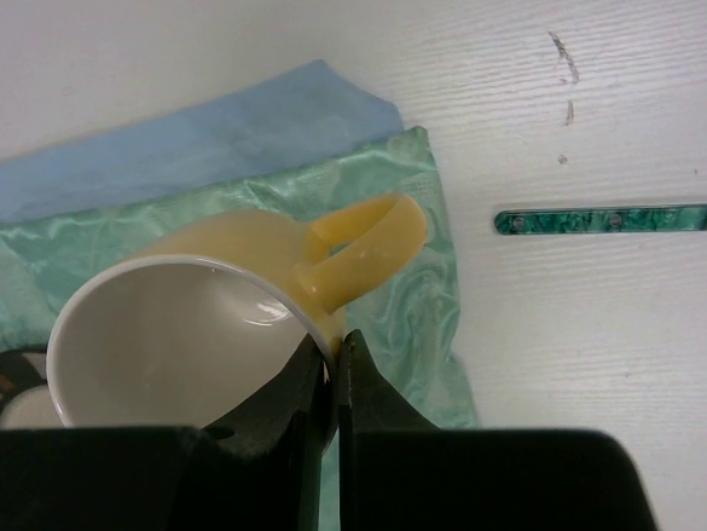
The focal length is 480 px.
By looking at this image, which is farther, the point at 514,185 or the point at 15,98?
the point at 15,98

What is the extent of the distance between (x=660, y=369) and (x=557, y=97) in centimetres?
15.5

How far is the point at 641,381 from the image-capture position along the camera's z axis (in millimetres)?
259

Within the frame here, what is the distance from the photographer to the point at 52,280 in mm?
327

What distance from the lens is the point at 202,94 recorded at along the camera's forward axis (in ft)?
0.91

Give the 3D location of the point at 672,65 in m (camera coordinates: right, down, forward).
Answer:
(0.150, -0.094, 0.224)

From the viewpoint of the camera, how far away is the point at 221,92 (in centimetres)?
27.5

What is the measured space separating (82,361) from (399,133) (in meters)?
0.18

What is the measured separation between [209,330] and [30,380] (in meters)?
0.24

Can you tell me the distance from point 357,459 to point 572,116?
249 millimetres

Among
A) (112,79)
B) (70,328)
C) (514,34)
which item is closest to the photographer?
(70,328)

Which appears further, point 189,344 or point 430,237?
point 430,237

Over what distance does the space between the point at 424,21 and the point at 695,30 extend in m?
0.12

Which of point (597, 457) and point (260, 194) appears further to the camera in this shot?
point (260, 194)

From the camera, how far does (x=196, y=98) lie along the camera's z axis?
0.28 m

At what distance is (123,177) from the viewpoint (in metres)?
0.30

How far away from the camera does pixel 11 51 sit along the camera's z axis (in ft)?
0.99

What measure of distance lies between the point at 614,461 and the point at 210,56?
292 mm

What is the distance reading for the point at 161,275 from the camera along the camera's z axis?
16.8 centimetres

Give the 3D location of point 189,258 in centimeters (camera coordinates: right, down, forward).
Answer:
(-4.1, -0.2, 12.0)

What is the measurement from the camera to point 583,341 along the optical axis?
10.27 inches

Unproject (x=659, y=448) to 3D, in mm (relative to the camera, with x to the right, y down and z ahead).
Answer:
(173, 103, 264)

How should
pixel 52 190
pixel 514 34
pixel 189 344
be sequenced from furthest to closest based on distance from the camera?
pixel 52 190, pixel 514 34, pixel 189 344
